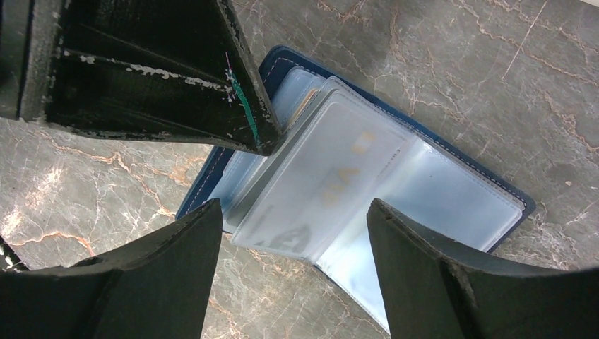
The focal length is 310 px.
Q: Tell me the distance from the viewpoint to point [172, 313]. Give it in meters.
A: 0.090
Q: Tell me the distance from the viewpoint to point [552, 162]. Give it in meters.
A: 0.165
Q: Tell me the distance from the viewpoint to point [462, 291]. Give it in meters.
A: 0.065
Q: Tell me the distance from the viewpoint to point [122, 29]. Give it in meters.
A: 0.081
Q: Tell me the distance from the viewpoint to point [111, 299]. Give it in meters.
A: 0.061
